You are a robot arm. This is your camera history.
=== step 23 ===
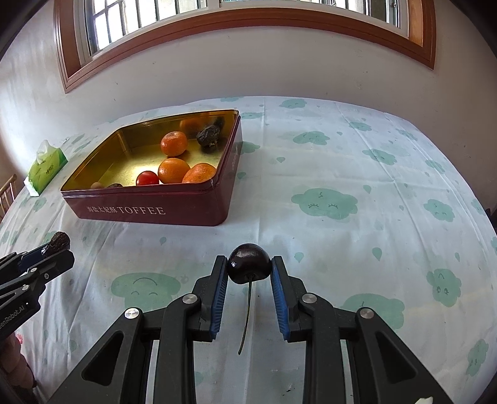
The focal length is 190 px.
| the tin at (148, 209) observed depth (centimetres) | 17.0 |
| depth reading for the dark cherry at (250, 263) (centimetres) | 10.7 |
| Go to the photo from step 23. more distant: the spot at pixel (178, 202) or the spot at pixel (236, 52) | spot at pixel (236, 52) |
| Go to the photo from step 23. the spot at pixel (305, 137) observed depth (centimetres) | 29.6 |
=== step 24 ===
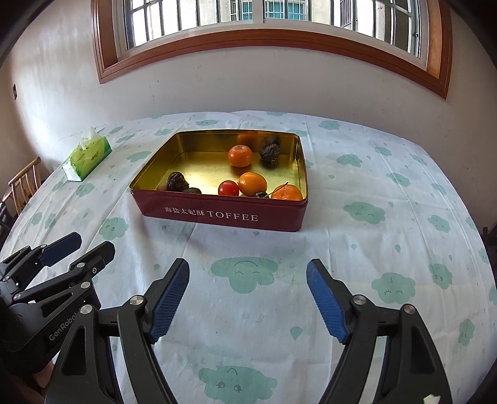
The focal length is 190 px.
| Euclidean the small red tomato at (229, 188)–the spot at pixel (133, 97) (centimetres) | 80.2 |
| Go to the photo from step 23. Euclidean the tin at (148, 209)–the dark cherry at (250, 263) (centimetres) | 11.9 |
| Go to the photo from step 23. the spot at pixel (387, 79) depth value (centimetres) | 42.5 |
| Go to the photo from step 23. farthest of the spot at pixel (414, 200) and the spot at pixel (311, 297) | spot at pixel (414, 200) |
